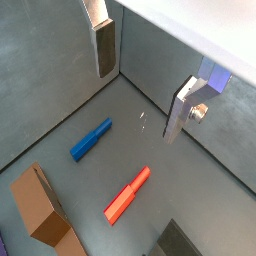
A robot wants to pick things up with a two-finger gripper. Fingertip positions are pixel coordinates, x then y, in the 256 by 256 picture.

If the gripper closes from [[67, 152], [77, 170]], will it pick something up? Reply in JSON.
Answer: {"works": false, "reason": "off_balance"}

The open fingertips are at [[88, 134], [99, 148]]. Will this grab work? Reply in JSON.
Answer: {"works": true}

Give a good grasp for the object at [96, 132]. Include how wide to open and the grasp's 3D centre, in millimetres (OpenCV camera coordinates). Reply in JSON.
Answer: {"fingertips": [[78, 136], [96, 157]], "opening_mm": 60, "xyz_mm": [-79, 28, 330]}

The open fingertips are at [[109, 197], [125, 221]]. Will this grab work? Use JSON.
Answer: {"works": true}

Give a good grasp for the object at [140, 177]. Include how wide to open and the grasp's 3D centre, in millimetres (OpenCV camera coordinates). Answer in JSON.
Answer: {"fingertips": [[120, 182], [137, 206]], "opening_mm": 45, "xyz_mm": [7, 89, 284]}

